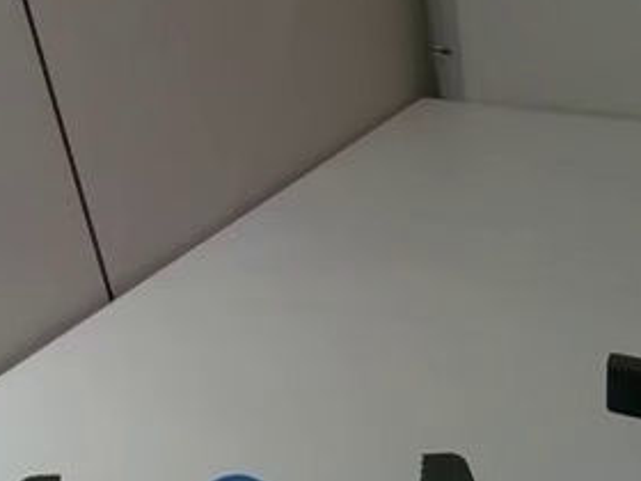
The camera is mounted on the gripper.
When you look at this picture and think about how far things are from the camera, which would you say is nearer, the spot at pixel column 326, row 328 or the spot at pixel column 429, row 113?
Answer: The spot at pixel column 326, row 328.
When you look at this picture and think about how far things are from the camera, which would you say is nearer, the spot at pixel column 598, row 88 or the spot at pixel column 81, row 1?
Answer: The spot at pixel column 81, row 1.
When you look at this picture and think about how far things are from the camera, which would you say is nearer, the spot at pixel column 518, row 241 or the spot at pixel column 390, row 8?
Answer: The spot at pixel column 518, row 241.
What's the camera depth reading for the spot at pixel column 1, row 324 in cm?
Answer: 57.8 cm.
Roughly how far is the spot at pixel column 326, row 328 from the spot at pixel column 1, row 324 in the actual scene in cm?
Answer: 21.3 cm.
